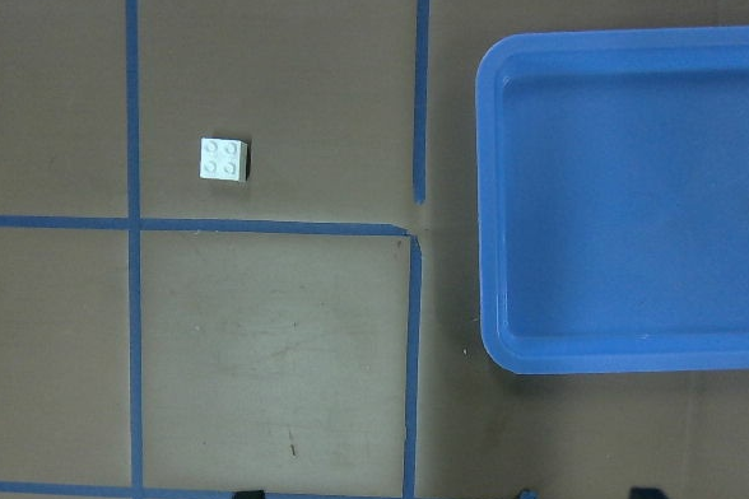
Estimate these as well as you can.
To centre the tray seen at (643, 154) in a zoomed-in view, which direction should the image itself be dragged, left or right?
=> left
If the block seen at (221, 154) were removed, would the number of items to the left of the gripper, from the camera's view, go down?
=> yes
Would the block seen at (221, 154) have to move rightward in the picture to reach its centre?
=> yes
